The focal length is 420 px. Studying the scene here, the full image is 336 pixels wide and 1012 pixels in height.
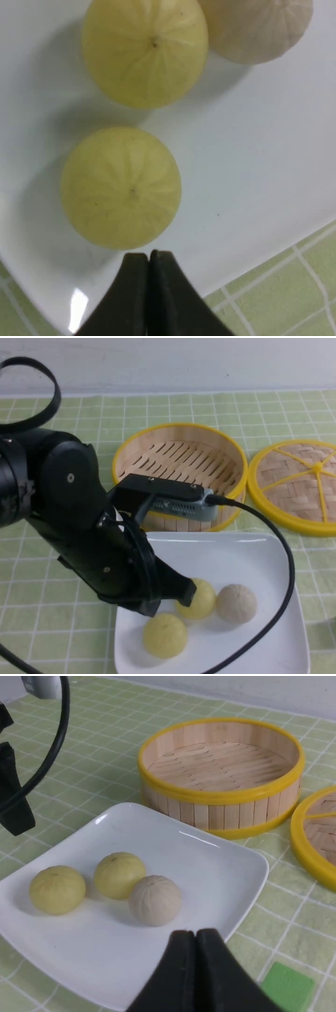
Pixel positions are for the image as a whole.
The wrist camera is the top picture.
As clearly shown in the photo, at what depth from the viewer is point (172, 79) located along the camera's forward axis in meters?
0.172

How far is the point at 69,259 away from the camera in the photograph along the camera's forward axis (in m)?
0.205

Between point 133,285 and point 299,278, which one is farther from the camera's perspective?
point 299,278

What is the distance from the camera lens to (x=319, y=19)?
229mm

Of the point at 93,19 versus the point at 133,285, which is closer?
the point at 133,285

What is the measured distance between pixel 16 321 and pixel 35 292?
0.020m

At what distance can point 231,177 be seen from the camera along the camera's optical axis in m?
0.226

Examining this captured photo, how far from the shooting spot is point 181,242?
22.2 centimetres

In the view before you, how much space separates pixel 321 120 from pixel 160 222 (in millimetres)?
114

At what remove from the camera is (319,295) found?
0.254 meters

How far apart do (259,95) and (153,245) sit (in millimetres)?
95

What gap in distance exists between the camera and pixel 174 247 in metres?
0.221

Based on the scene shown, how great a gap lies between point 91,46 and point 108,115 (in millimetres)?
41

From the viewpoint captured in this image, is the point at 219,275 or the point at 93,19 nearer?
the point at 93,19

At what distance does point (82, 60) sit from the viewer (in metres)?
0.196

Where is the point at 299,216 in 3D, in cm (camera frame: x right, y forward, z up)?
(7.1, 23.5, -2.6)

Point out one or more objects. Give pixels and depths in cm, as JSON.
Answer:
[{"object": "plate", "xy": [272, 163], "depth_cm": 23.2}]

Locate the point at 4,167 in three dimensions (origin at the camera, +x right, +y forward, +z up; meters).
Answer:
(-0.076, 0.190, 0.000)
